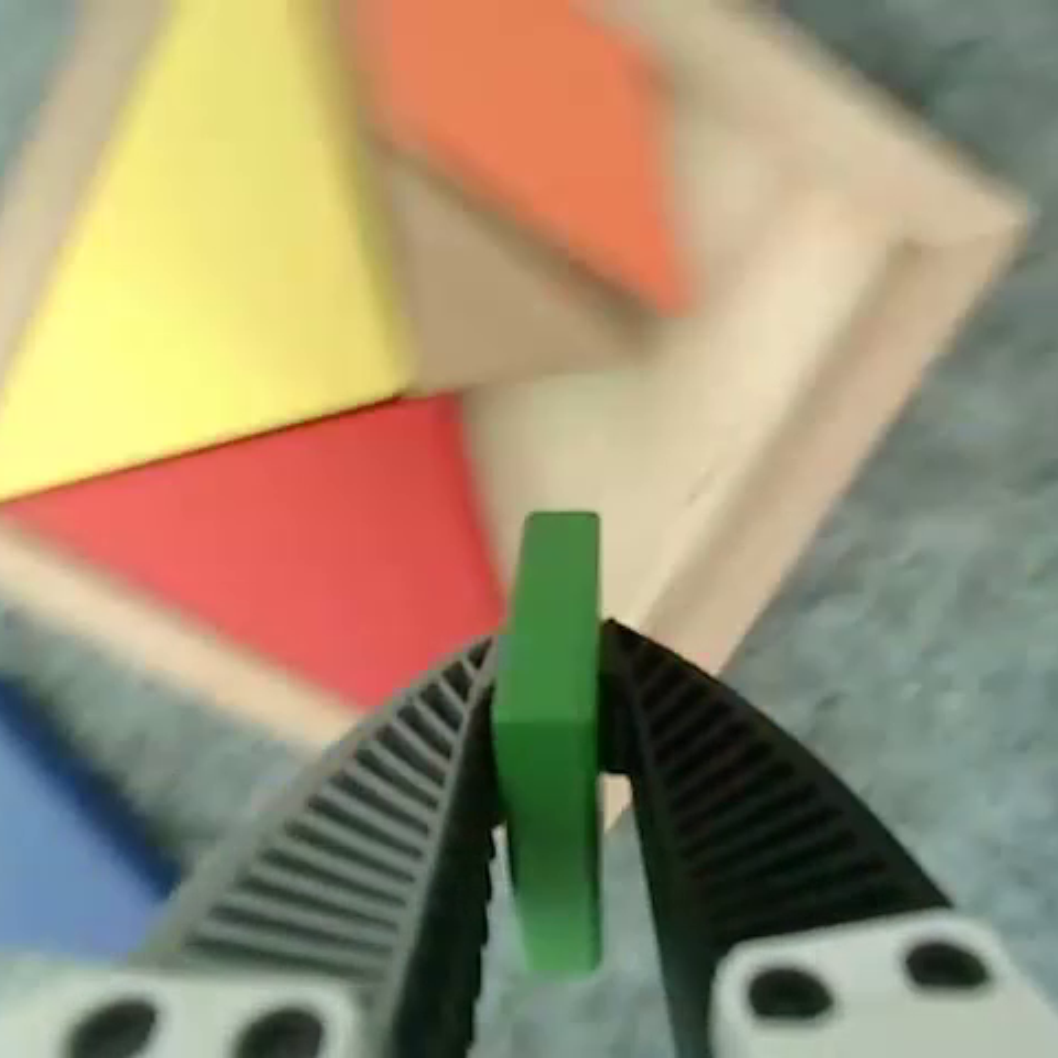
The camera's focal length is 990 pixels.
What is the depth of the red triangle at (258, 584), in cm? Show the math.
Actual size ~ 3.5 cm
Endpoints: (224, 447), (280, 669)
Size in the image = sqrt((280 - 224)**2 + (669 - 447)**2) = 229 px
Distance from the camera = focal length * actual size / size in the image = 990 * 3.5 / 229 = 15.1 cm
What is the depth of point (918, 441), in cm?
15.4
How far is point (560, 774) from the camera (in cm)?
9.8
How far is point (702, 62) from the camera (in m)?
0.130
